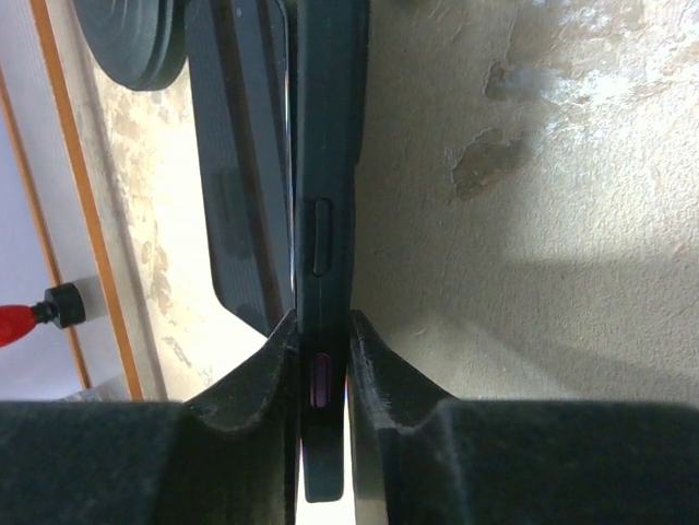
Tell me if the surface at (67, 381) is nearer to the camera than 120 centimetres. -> yes
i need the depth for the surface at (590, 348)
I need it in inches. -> 5.0 inches
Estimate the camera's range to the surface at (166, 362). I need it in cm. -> 36.0 centimetres
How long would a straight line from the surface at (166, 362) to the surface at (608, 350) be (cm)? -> 32.0 centimetres
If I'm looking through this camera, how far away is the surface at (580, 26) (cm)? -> 10.8 centimetres
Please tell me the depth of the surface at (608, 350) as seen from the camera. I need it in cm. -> 12.3 centimetres
